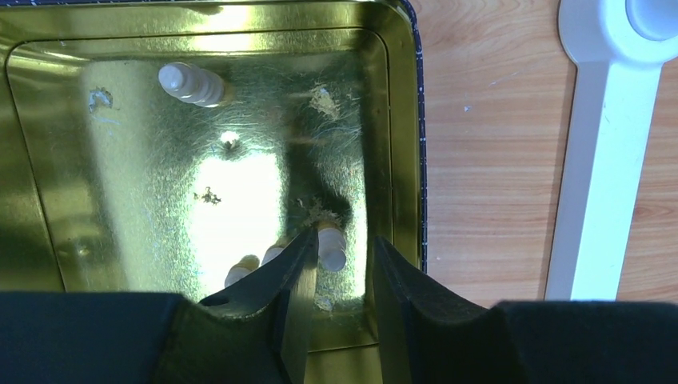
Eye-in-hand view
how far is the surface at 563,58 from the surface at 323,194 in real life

143 millimetres.

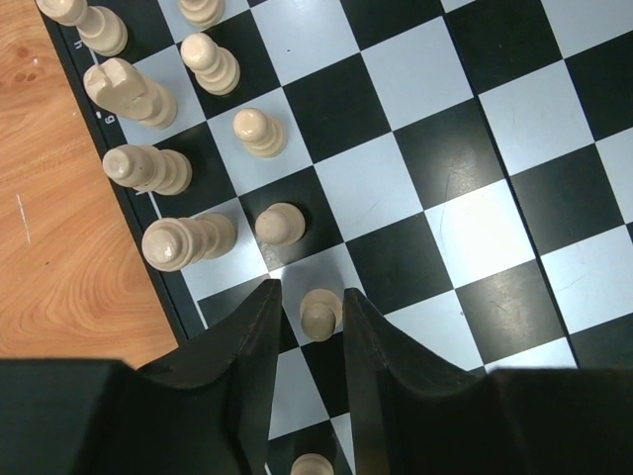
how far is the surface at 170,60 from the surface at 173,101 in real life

17 millimetres.

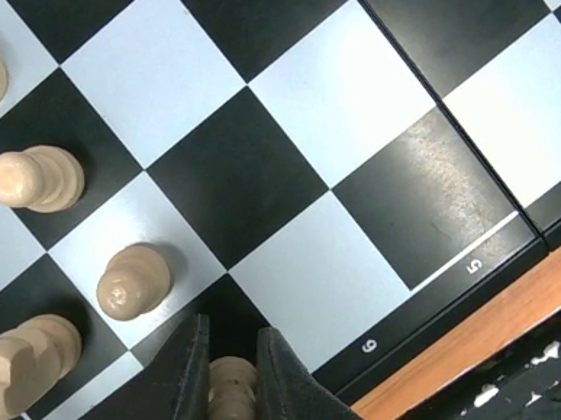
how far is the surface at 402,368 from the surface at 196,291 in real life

61 millimetres.

